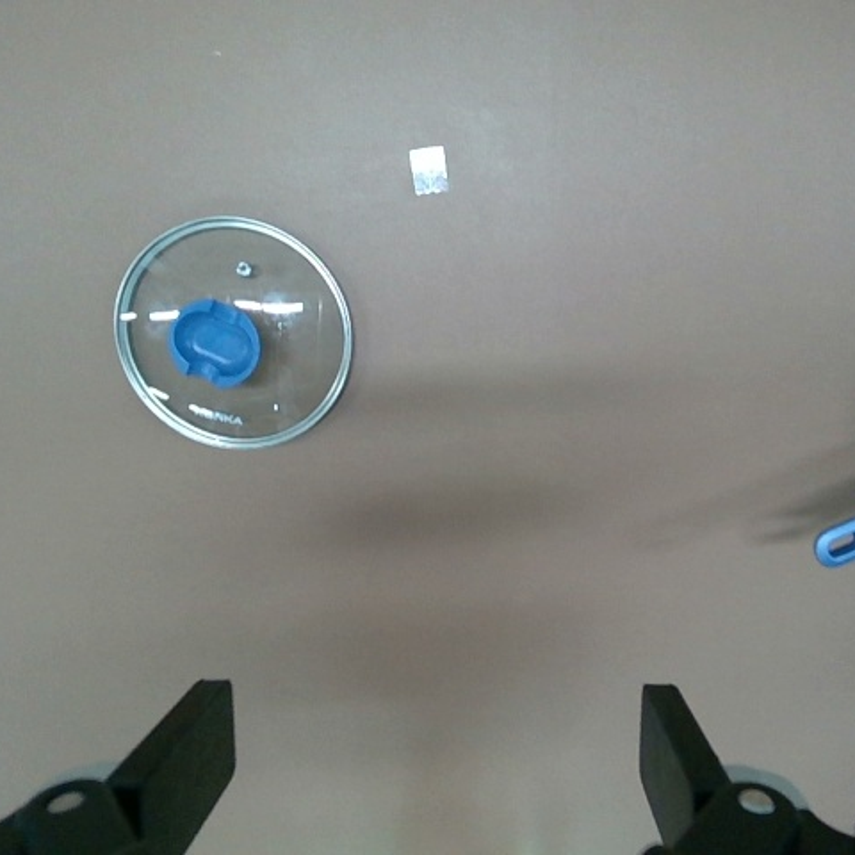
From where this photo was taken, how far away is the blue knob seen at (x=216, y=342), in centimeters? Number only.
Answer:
46
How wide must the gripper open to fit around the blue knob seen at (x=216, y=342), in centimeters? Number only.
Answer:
6
